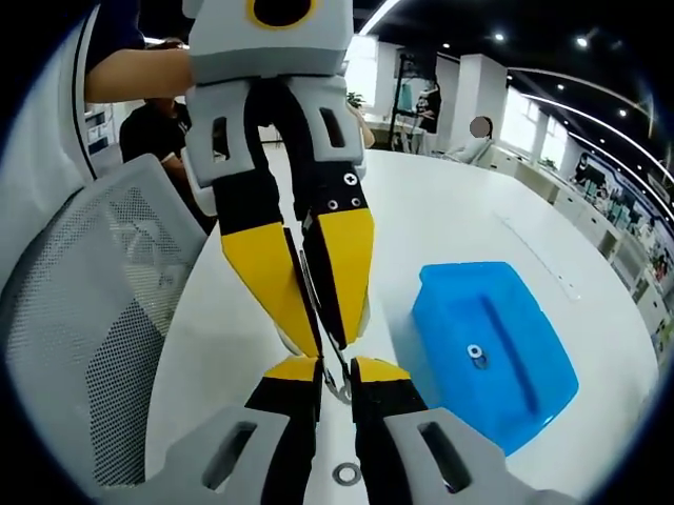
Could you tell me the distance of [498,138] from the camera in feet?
10.031

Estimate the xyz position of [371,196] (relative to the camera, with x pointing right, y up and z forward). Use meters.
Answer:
(0.062, 0.118, 0.414)

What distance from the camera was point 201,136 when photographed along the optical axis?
0.222ft

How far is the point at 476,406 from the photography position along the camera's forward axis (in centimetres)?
9.7

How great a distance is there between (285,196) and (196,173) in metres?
0.342

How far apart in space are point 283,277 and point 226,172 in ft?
0.142

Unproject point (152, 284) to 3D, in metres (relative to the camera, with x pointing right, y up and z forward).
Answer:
(-0.254, -0.037, 0.223)

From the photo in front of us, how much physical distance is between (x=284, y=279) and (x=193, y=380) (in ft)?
0.509

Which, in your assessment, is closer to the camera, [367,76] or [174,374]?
[174,374]

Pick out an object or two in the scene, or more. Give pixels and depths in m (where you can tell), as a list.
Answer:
- container (490,352): 0.167 m
- loose washer (347,475)
- mesh office chair (96,348)

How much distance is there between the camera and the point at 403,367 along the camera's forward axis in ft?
0.540

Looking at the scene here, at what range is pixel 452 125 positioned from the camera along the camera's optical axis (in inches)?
134.24

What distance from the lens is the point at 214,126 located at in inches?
2.81

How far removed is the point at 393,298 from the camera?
0.735 feet

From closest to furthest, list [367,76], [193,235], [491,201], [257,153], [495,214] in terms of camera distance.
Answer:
[257,153], [193,235], [495,214], [491,201], [367,76]

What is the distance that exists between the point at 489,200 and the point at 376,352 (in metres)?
0.545

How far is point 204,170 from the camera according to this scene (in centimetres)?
6.6

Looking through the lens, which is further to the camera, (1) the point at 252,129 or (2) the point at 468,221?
(2) the point at 468,221
